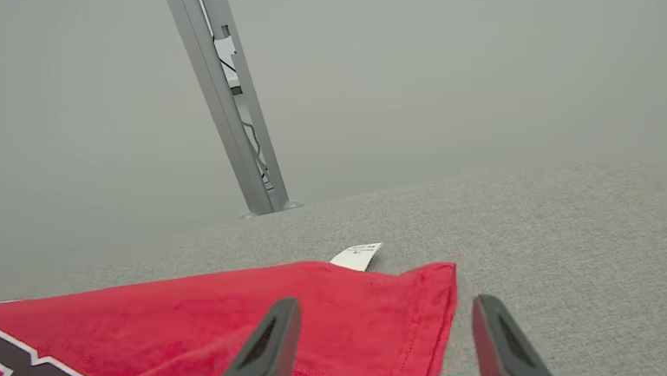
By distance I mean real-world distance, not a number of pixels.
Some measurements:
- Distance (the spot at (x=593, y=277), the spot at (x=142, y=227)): 65.0 cm
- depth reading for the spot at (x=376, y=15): 59.1 cm
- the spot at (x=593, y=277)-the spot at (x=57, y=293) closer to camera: the spot at (x=593, y=277)
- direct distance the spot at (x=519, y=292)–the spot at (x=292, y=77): 47.4 cm
